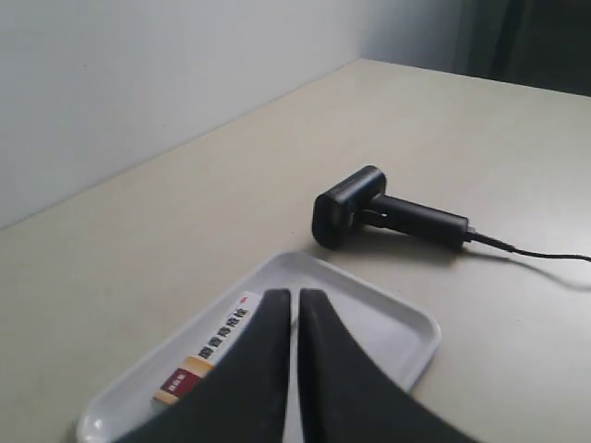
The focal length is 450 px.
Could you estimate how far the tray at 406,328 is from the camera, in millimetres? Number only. 406
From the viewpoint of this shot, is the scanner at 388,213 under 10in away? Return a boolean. False
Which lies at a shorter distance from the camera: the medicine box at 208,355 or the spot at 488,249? medicine box at 208,355
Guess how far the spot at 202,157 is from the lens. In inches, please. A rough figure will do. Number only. 28
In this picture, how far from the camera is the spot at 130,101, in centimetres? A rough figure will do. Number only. 66
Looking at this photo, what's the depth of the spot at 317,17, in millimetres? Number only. 901
